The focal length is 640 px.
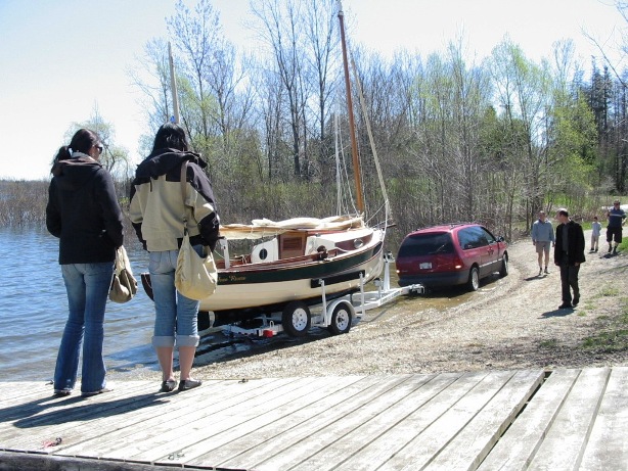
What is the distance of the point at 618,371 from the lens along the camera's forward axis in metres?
4.67

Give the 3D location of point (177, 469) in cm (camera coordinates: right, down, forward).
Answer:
(-72, 124, 338)

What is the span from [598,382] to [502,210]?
2916 cm

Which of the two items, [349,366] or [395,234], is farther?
[395,234]

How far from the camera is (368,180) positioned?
140ft

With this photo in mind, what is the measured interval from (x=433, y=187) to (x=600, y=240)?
967 centimetres

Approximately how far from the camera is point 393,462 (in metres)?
3.25

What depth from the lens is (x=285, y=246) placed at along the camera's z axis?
1585 centimetres

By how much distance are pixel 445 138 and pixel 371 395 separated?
33710 millimetres

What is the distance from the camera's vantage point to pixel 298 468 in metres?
3.24

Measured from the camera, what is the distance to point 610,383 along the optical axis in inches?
172

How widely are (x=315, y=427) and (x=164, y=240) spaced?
2126mm

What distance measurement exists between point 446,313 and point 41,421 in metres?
11.5

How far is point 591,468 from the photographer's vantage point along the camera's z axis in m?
3.01

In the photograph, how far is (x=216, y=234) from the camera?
5.25 m

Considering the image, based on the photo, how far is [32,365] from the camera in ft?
43.9

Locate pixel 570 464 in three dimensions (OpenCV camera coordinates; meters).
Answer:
(1.23, 1.10, 3.07)

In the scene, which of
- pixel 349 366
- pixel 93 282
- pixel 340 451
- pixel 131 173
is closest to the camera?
pixel 340 451

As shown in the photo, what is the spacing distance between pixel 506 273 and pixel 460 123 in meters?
15.7

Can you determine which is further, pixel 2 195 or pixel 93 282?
pixel 2 195

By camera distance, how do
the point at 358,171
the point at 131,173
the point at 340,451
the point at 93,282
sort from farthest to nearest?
1. the point at 131,173
2. the point at 358,171
3. the point at 93,282
4. the point at 340,451

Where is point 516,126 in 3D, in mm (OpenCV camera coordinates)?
(13519, -7324, 42750)

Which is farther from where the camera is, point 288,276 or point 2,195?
point 2,195
